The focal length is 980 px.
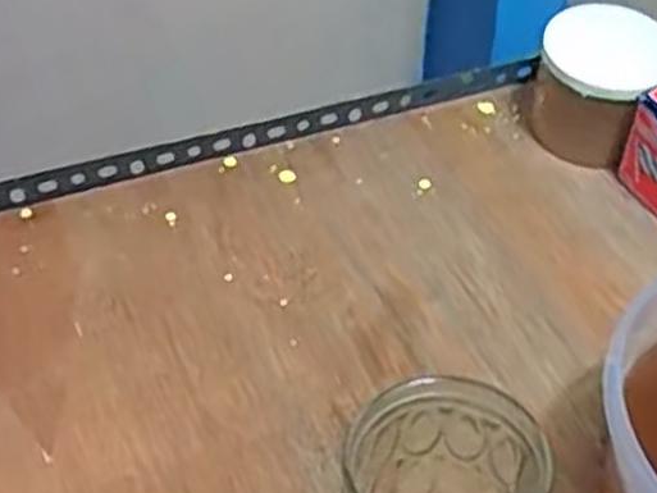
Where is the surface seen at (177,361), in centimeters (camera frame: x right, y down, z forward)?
(-8.3, 6.3, 54.4)

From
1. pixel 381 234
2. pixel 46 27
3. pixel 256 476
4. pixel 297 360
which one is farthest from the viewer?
pixel 46 27

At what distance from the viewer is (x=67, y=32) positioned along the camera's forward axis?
855 millimetres

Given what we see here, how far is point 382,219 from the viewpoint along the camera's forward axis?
0.618m

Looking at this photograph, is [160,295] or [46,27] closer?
[160,295]

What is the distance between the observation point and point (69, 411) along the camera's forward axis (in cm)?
52.0

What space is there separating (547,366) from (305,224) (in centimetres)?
17.4

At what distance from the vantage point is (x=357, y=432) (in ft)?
1.232

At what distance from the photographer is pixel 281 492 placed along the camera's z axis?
490 mm

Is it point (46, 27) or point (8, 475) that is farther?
point (46, 27)

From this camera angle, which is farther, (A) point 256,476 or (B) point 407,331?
(B) point 407,331

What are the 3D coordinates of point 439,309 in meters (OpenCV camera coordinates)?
(0.065, 0.037, 0.574)

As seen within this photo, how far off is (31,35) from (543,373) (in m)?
0.531

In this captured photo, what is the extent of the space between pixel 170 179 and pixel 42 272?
0.103 metres

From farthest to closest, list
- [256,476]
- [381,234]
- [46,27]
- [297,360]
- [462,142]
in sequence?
[46,27] → [462,142] → [381,234] → [297,360] → [256,476]

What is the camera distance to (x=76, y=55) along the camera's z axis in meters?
0.894

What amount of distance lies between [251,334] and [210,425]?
0.064 metres

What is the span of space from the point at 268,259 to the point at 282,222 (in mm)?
31

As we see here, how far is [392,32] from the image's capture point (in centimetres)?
95.5

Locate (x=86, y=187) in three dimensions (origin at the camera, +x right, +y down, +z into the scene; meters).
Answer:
(-0.154, -0.038, 0.632)

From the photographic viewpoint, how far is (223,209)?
2.064 feet

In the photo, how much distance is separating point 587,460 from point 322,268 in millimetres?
195

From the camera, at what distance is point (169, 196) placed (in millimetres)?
636
